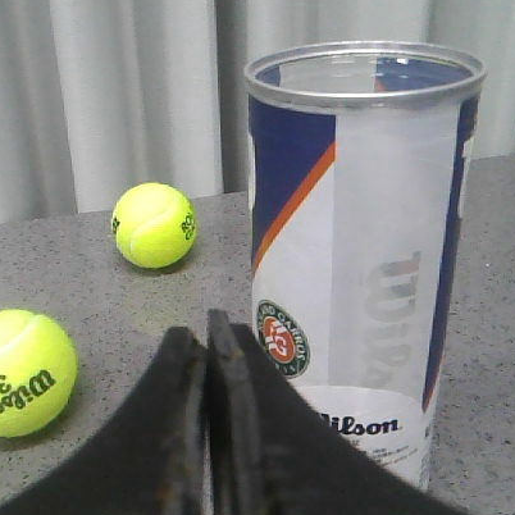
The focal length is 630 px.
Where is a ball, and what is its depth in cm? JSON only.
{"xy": [14, 361], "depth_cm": 31.9}
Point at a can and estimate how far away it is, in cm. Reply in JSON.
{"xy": [361, 124], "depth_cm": 17.8}
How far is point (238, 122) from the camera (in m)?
0.626
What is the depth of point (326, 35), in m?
0.634
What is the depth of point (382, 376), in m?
0.216
